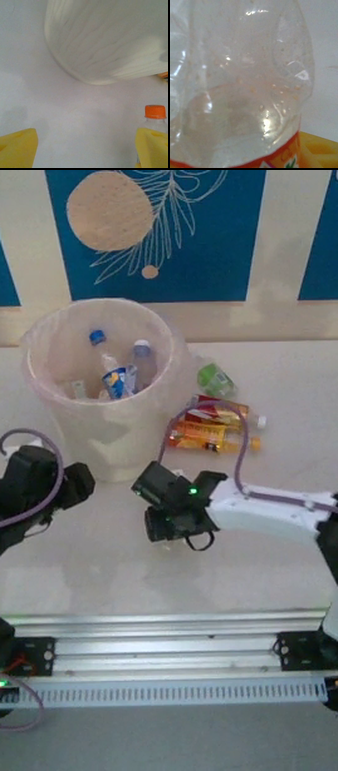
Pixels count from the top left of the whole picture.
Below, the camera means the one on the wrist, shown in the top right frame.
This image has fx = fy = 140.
I want to know how far the spot at pixel (315, 103) is from the camera. -> 133 mm
Camera-to-spot at pixel (321, 102) range? -> 132 mm
Find the distance between the spot at pixel (312, 101) and the camera. -> 132 mm
